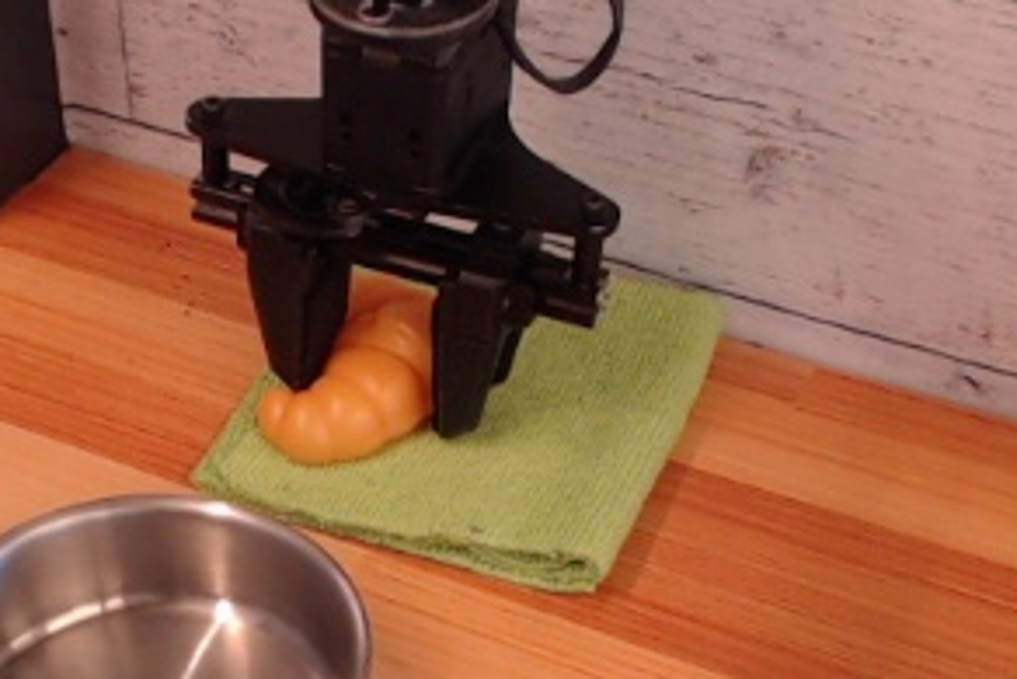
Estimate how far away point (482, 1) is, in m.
0.436
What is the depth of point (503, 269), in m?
0.470
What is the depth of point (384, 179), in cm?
46.4
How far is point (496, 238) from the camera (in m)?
0.472
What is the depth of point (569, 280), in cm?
47.3
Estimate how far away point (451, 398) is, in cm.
49.6
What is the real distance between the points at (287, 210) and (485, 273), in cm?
5.0
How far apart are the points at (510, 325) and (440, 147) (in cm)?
4.7
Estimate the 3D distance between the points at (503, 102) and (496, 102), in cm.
0.5
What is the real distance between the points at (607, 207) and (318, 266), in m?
0.075
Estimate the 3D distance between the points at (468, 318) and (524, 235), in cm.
2.2
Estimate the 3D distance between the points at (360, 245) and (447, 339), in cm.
3.0
